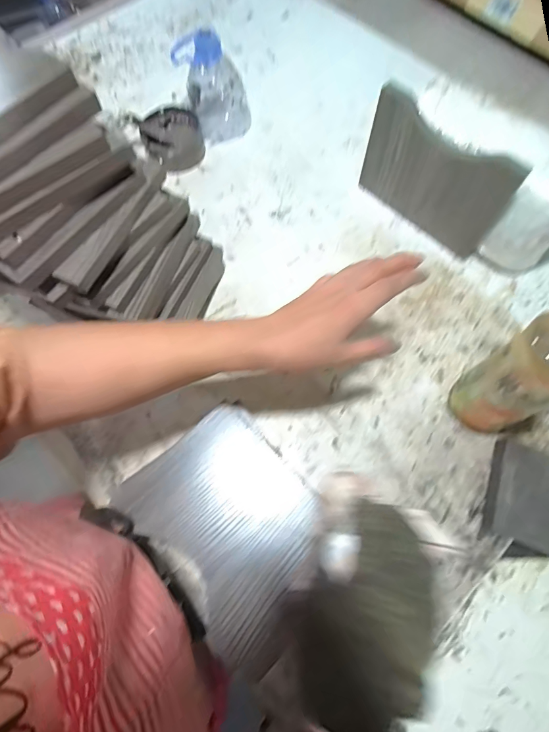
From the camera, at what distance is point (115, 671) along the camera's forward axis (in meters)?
0.194

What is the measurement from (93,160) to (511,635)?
59.0 centimetres

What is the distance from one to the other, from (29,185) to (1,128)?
0.037 m

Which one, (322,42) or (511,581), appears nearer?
(511,581)

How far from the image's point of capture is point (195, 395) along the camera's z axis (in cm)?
44.9

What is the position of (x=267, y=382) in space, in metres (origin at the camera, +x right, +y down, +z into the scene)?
(-0.008, 0.020, 0.456)

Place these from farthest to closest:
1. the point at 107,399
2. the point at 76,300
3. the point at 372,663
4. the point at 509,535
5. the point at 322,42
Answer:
1. the point at 322,42
2. the point at 509,535
3. the point at 76,300
4. the point at 107,399
5. the point at 372,663

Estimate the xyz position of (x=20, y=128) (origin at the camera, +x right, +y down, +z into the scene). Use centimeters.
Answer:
(-18.0, -16.8, 26.4)

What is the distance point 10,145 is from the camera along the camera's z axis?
10.29 inches

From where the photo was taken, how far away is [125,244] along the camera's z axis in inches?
13.90

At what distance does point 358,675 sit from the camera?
212 millimetres

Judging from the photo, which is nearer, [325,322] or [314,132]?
[325,322]

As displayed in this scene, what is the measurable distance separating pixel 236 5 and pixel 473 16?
0.450 meters

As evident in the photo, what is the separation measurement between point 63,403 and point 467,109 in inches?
21.95

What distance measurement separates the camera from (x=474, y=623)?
1.264ft

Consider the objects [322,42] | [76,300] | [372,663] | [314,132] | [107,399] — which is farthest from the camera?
[322,42]

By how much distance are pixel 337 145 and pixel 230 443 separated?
0.512 m

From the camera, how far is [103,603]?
0.188m

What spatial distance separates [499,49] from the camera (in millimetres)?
692

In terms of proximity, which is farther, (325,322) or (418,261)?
(418,261)

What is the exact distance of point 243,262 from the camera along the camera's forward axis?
0.527 meters

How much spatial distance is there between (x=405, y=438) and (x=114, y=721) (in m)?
0.357

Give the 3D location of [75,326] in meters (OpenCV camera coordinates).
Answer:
(-0.148, -0.029, 0.278)
